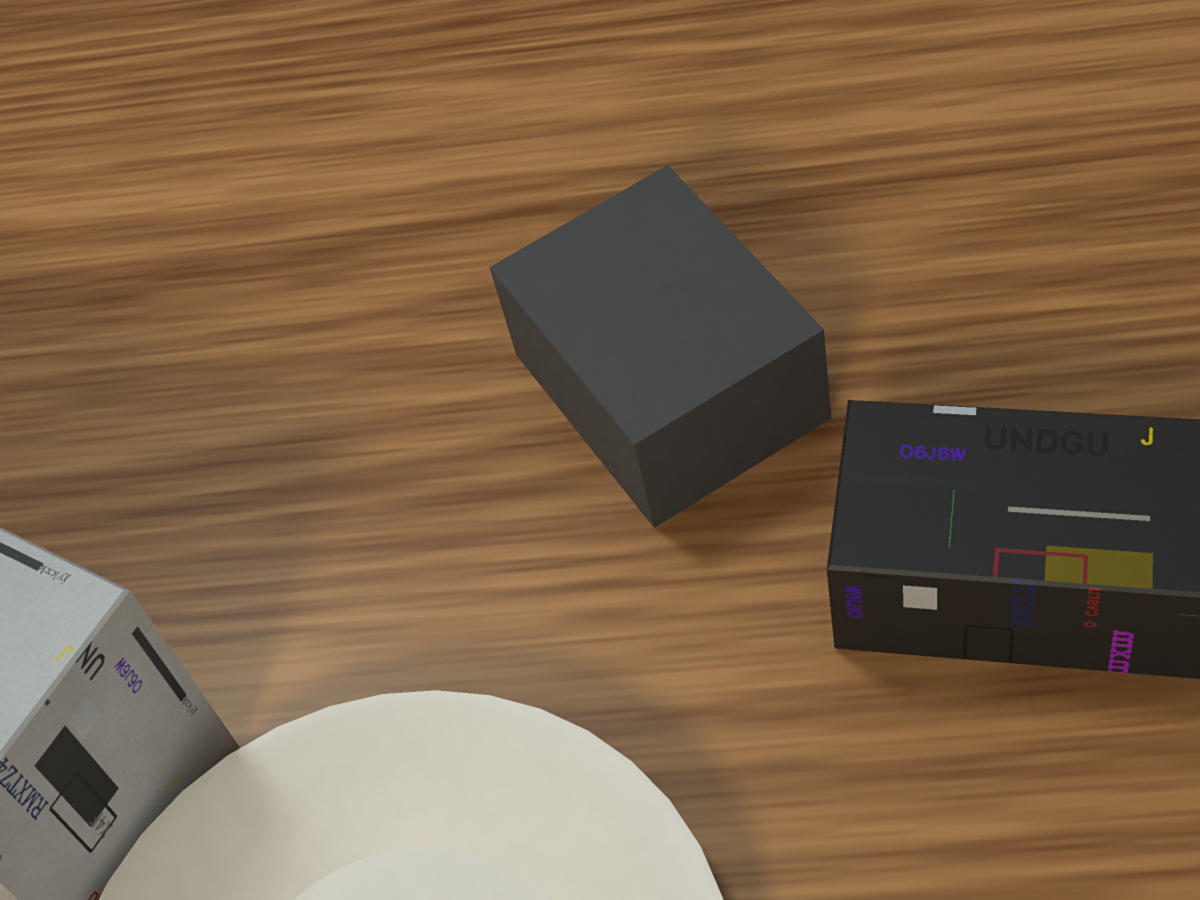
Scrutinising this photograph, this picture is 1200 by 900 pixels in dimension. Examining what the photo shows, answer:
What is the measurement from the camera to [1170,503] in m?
0.402

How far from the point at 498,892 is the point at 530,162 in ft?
0.710

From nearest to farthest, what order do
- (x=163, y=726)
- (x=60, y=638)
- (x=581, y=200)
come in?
(x=60, y=638), (x=163, y=726), (x=581, y=200)

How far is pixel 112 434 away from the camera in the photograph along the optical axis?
50.3 centimetres

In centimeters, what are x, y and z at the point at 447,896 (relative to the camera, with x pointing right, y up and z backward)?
(-3.3, -9.7, -41.2)

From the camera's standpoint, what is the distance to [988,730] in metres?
0.419

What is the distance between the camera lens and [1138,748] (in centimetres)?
41.2

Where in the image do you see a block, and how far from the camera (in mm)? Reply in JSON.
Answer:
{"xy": [664, 343], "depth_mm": 447}

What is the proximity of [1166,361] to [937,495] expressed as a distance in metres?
0.092

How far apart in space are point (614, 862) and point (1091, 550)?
120 millimetres

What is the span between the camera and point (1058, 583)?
0.395m

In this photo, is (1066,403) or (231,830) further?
(1066,403)

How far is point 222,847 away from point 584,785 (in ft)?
0.265

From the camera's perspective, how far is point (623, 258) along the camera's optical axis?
46.4 cm

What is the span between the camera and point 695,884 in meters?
0.391

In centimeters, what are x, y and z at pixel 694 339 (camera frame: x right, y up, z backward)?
(2.2, 2.6, -44.6)

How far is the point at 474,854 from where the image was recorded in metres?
0.416

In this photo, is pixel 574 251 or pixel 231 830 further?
pixel 574 251
